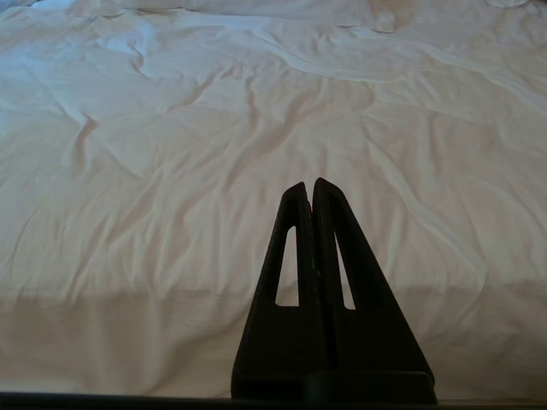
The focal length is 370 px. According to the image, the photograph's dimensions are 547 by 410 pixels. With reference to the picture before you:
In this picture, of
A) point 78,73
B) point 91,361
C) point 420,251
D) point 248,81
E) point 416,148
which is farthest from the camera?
point 78,73

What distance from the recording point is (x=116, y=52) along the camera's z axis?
801 millimetres

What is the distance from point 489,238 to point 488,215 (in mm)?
31

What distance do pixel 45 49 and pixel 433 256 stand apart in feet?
2.932

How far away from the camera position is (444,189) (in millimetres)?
433

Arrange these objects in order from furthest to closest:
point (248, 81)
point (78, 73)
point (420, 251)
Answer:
1. point (78, 73)
2. point (248, 81)
3. point (420, 251)

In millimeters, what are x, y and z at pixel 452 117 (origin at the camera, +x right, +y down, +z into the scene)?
(270, -133, 550)

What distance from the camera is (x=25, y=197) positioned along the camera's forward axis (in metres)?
0.450

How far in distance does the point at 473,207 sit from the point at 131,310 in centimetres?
39.4

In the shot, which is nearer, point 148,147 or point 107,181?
point 107,181

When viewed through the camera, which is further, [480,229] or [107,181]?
[107,181]

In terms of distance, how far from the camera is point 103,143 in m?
0.531

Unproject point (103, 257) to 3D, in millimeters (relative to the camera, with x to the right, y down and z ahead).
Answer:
(-182, 57, 397)

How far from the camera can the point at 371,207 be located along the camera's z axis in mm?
416

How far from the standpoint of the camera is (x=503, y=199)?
0.415 metres

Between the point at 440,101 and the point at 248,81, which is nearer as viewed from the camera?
the point at 440,101

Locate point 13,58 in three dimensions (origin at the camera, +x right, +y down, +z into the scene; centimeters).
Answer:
(-55.2, -31.1, 78.6)

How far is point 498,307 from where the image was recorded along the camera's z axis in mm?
375

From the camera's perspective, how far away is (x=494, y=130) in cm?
52.0

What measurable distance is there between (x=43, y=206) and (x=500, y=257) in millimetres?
514

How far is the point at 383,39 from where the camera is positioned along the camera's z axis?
2.615ft

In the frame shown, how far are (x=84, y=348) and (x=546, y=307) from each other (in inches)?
19.95

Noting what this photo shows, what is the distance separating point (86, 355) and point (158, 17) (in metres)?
0.842
